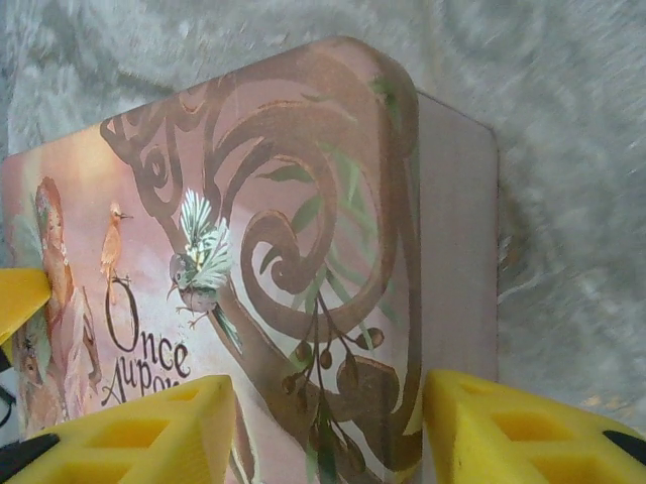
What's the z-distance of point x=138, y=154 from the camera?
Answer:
0.124 metres
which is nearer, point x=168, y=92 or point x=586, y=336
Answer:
point x=586, y=336
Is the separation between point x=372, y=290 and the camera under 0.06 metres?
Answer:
no
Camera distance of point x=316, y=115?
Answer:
0.081 metres
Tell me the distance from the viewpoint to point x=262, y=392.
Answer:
0.097 metres
